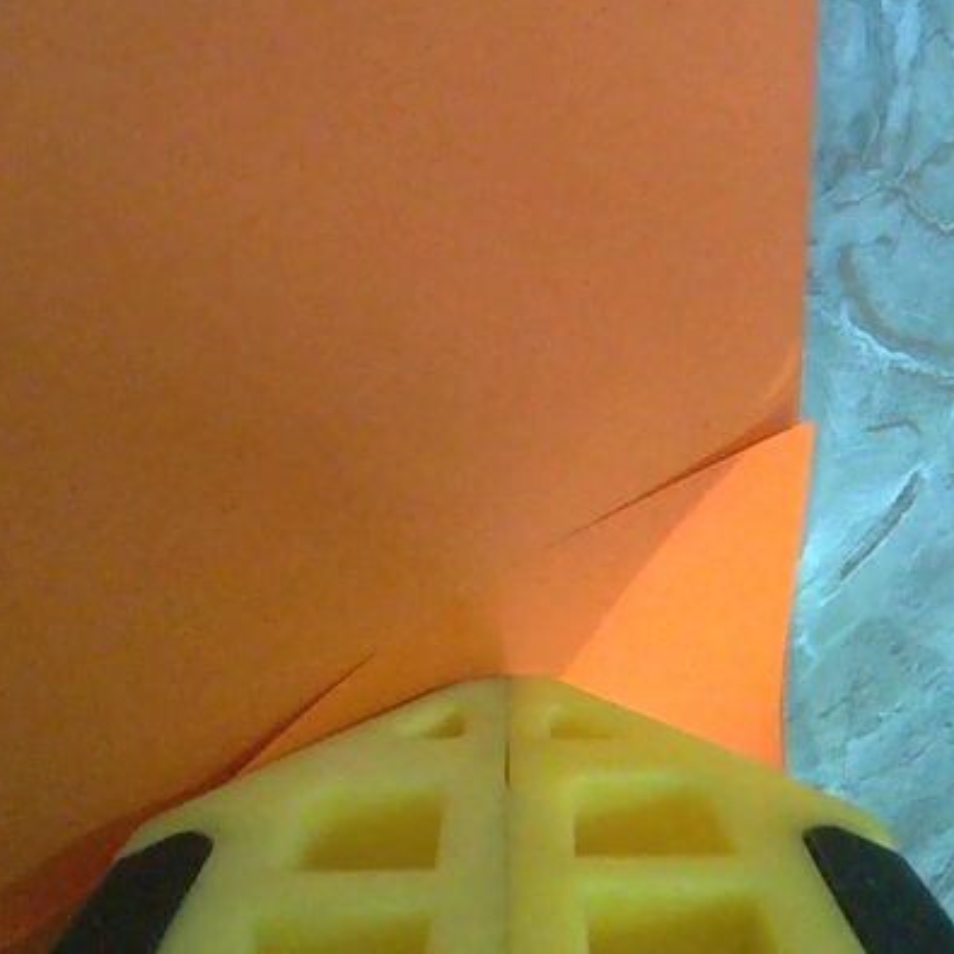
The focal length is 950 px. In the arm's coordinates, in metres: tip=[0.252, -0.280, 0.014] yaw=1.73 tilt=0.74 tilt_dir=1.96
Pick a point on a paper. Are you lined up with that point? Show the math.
Paper: at (257, 230)
Where the gripper would land, going straight down: (490, 726)
Offset right in the picture ~ -0.022 m
Offset up in the picture ~ 0.052 m
Picture right, in the arm's axes = (cos(yaw), sin(yaw)) = (cos(1.73), sin(1.73)) = (-0.159, 0.987)
Picture up, in the arm's axes = (-sin(yaw), cos(yaw)) = (-0.987, -0.159)
Move = offset right * picture right + offset up * picture up = -0.022 * (-0.159, 0.987) + 0.052 * (-0.987, -0.159) = (-0.048, -0.030) m
New position = tip + move = (0.252, -0.280) + (-0.048, -0.030) = (0.204, -0.310) m
Distance to move = sqrt((-0.048)**2 + (-0.030)**2) = 0.057 m
Lined up (within 0.02 m)? 0.057 >= 0.02, so no
